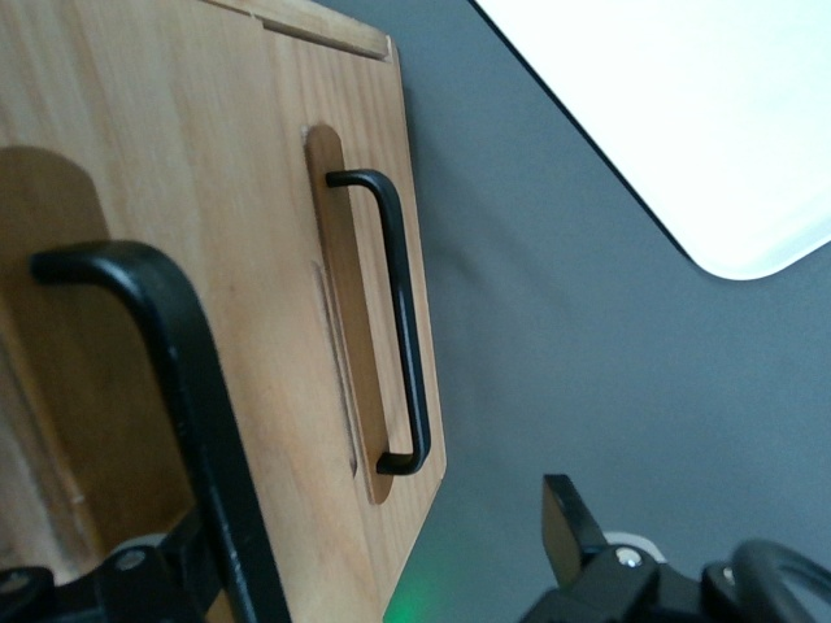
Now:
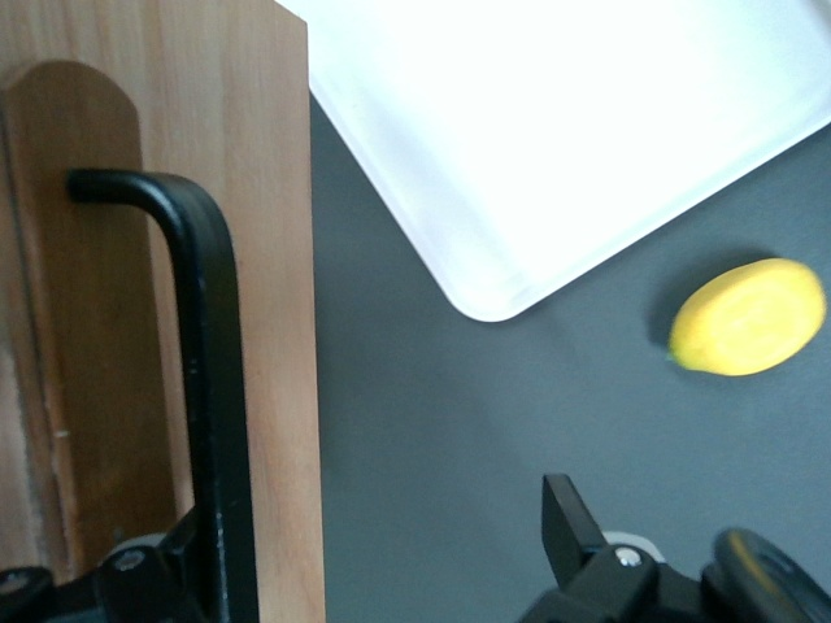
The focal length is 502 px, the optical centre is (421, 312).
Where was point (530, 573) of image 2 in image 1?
[783, 541]
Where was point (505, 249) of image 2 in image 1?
[762, 192]
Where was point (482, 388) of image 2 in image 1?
[725, 352]
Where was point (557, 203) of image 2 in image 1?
out of view
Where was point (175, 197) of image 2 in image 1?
moved
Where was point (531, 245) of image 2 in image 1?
[798, 183]
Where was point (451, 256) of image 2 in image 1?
[688, 208]
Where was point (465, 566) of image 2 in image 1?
[701, 538]
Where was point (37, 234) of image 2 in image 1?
moved
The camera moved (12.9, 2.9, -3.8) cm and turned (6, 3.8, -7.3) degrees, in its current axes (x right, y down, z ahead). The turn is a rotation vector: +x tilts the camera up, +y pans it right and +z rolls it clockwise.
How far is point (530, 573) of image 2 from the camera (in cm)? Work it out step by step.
Match in image 1: (783, 541)
Lens distortion: small
Corrected for the turn = (783, 541) rotated by (-6, -3.8, 7.3) degrees = (719, 640)
Shift in x = 719 - 530 = 189 px
Pixels from centre = 719 - 421 = 298 px
Depth = (focal length × move right - pixels from centre × move ahead) / shift = (502 × 12.9 - 298 × (-3.8)) / 189 = (6475.8 - (-1132.4)) / 189 = 7608.2 / 189 = 40.3 cm
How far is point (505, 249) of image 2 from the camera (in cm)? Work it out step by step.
Match in image 1: (762, 192)
Lens distortion: small
Corrected for the turn = (762, 192) rotated by (-6, -3.8, 7.3) degrees = (719, 290)
Shift in x = 719 - 505 = 214 px
Pixels from centre = 719 - 421 = 298 px
Depth = (focal length × move right - pixels from centre × move ahead) / shift = (502 × 12.9 - 298 × (-3.8)) / 214 = (6475.8 - (-1132.4)) / 214 = 7608.2 / 214 = 35.6 cm
